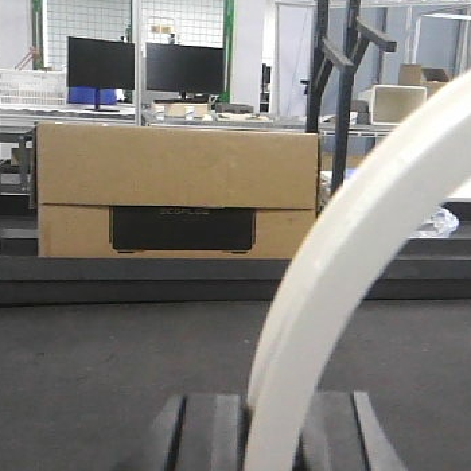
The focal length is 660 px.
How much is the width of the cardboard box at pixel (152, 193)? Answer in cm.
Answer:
20.7 cm
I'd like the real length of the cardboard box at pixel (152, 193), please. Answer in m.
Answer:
0.441 m
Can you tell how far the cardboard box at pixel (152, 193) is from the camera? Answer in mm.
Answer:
1057 mm
